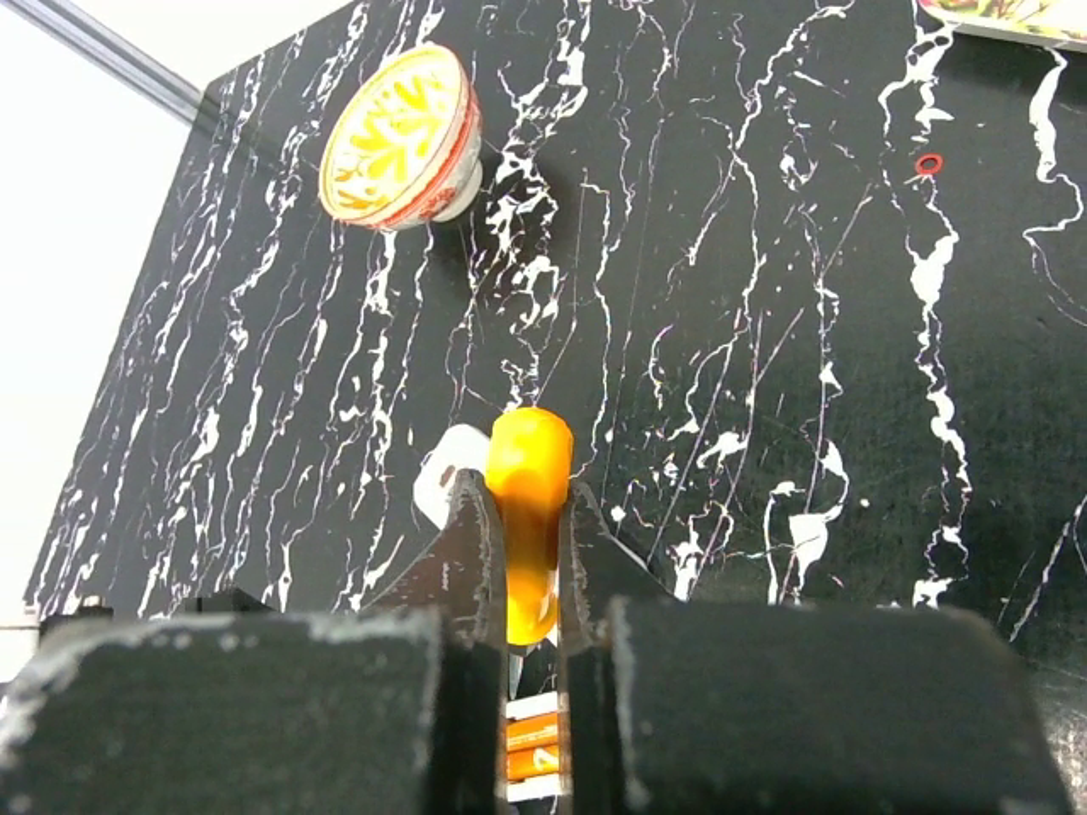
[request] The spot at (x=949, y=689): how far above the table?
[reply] 8.4 in
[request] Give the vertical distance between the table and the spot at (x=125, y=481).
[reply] 0.0 in
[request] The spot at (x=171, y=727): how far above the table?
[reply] 9.3 in
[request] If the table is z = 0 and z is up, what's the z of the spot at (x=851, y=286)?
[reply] 0.0 in
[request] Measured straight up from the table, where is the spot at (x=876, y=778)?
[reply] 8.6 in
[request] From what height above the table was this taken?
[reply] 10.0 in
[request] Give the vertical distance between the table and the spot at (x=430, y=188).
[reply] 1.9 in
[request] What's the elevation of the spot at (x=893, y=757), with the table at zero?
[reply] 8.5 in
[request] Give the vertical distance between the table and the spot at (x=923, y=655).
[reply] 8.4 in
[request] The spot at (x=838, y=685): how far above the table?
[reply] 8.5 in
